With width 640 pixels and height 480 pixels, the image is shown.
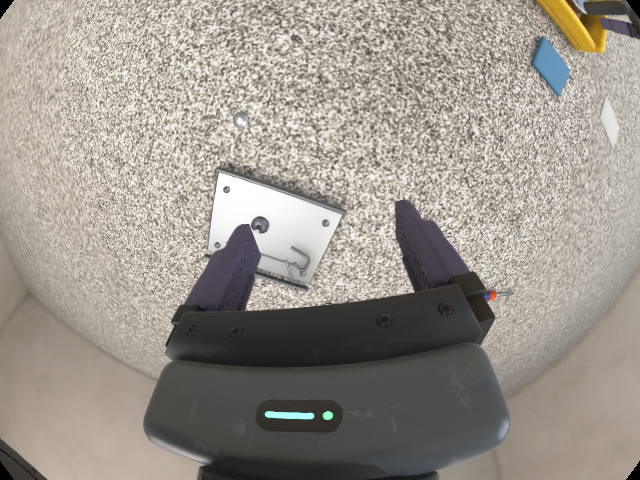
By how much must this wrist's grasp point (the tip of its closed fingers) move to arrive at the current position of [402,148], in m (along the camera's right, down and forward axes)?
(0.158, -0.172, 0.260)

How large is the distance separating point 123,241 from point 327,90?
71.0 cm

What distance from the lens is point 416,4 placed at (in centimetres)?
24.8

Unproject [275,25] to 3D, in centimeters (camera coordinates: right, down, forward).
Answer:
(-7.9, -38.2, 28.9)

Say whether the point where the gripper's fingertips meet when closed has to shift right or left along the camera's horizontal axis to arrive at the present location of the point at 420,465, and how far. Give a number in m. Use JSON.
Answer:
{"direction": "right", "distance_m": 0.017}

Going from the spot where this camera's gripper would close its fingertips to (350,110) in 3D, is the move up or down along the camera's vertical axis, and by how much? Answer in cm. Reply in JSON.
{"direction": "up", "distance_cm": 22.9}

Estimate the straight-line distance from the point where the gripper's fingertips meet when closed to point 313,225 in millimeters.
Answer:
344

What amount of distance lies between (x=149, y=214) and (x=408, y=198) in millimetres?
639

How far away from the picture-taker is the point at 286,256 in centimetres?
54.3

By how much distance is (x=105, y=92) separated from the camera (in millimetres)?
315

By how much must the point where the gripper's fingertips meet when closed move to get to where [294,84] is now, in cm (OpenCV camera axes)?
(-4.8, -27.2, 20.1)

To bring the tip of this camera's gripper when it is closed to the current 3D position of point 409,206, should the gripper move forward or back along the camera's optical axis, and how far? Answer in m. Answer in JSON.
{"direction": "back", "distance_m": 0.024}

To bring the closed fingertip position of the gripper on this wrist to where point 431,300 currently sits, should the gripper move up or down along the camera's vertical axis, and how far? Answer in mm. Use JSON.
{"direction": "down", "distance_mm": 24}

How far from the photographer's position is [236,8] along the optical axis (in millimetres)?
261

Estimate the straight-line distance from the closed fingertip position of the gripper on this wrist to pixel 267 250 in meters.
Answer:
0.403

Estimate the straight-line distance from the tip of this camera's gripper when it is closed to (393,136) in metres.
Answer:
0.342

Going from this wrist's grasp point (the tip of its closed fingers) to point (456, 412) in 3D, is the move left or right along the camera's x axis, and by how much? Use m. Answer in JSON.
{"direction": "right", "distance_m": 0.025}

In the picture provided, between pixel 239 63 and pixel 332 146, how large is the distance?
0.244 meters

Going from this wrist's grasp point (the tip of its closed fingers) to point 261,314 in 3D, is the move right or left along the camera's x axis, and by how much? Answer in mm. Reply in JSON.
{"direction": "left", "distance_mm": 20}

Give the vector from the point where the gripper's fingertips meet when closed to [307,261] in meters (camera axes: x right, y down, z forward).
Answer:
(-0.031, 0.056, 0.381)
